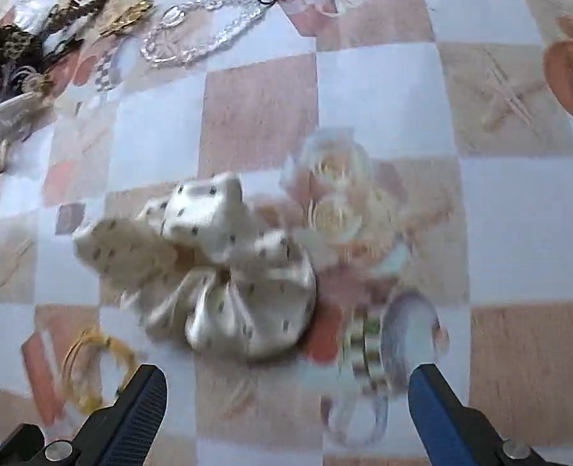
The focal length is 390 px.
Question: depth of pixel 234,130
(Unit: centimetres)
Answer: 19.9 centimetres

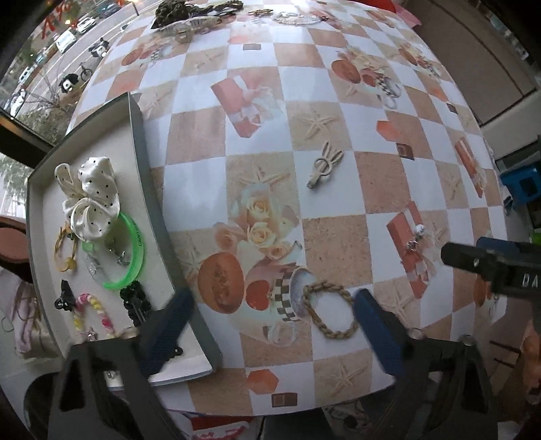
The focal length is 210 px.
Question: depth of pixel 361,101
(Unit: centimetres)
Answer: 20.3 centimetres

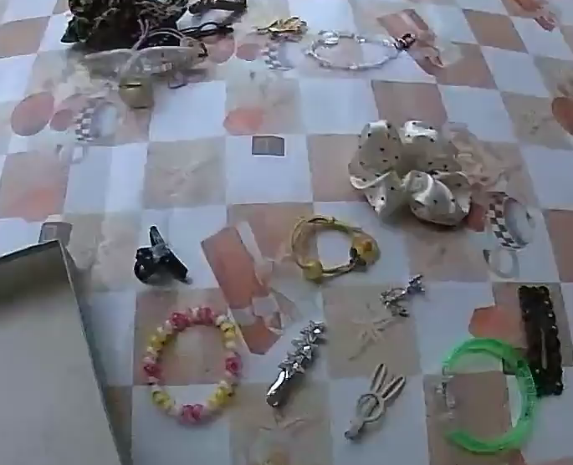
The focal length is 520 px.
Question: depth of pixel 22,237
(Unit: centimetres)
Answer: 35.9 centimetres

